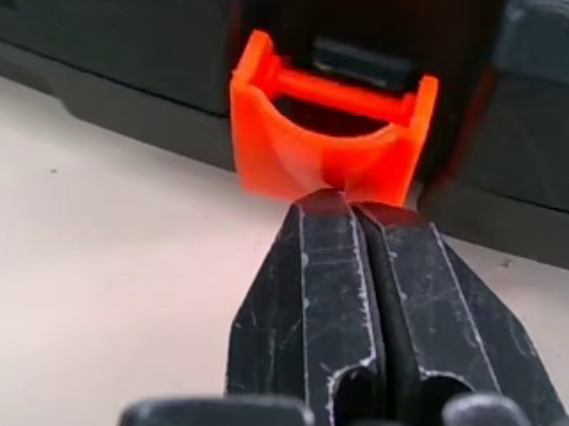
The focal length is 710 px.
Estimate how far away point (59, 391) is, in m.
0.13
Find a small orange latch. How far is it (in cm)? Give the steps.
Position in the image: (288, 160)
Opposite edges: (231, 104), (419, 154)
Span in pixels = √((419 − 231)² + (154 − 104)²) = 195 px
Real span ≈ 2.7 cm
Depth = focal length × real span ÷ span in pixels = 710 × 2.7 ÷ 195 = 9.8 cm
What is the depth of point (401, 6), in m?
0.10
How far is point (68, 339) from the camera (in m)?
0.13
